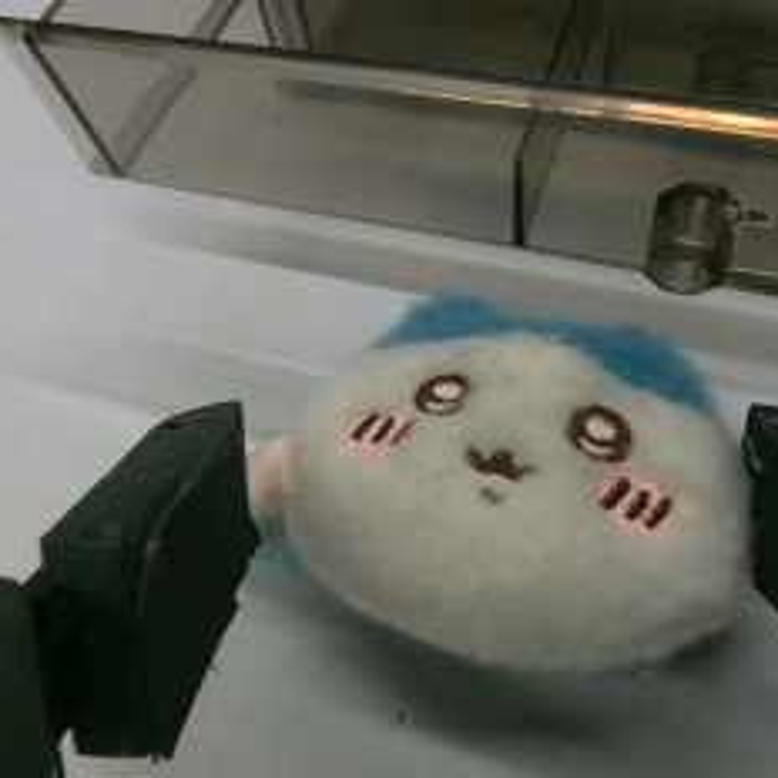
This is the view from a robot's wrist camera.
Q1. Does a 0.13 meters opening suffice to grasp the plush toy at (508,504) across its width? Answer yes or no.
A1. Yes

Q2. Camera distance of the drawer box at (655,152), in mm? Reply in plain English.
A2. The estimated depth of the drawer box at (655,152) from the camera is 86 millimeters.

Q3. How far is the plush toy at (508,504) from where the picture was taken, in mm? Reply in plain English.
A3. From the lens, the plush toy at (508,504) is about 88 millimeters away.

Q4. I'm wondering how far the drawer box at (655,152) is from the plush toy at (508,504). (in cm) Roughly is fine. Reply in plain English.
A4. The straight-line distance between the plush toy at (508,504) and the drawer box at (655,152) is 5 centimeters.

